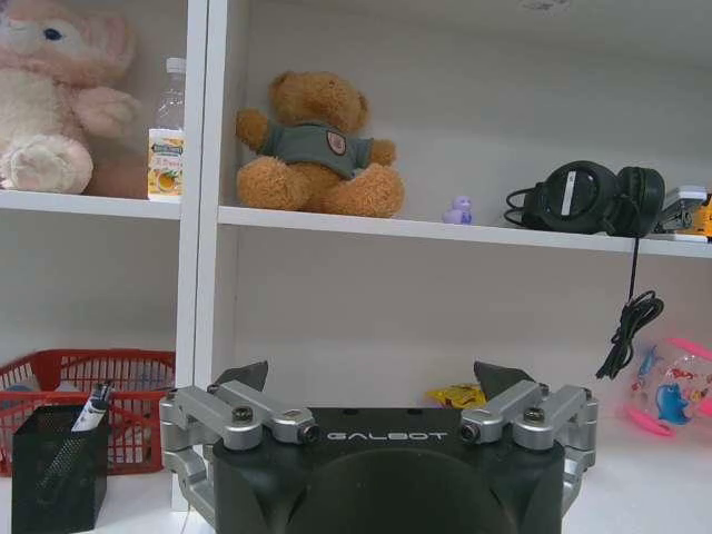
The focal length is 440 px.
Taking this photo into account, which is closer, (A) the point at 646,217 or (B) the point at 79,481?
(B) the point at 79,481

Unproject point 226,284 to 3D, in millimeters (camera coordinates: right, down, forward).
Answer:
(-162, 18, 569)

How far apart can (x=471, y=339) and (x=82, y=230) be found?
661 millimetres

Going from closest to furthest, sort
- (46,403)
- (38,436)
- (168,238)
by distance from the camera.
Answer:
(38,436) → (46,403) → (168,238)

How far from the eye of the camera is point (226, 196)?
1.664 ft

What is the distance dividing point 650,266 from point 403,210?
0.492m

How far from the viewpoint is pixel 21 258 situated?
25.69 inches

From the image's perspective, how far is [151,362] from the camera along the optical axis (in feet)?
2.255

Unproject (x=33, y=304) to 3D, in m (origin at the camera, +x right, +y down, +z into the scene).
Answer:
(-0.485, 0.052, 0.662)

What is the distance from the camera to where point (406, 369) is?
76.4cm

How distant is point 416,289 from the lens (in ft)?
2.463

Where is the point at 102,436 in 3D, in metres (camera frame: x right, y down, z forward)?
(-0.270, 0.182, 0.472)

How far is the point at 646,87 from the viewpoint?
2.551 ft

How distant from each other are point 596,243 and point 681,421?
45.8 cm

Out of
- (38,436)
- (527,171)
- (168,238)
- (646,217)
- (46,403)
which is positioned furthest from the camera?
(527,171)

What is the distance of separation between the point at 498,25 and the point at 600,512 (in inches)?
28.12

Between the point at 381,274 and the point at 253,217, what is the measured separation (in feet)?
1.050

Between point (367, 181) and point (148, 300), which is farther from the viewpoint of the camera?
point (148, 300)

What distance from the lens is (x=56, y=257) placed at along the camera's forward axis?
2.164 ft

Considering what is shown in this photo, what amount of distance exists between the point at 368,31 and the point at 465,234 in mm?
402

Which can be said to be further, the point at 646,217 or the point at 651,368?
the point at 651,368

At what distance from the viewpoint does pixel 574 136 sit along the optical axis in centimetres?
76.8

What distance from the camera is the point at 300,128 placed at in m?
0.588
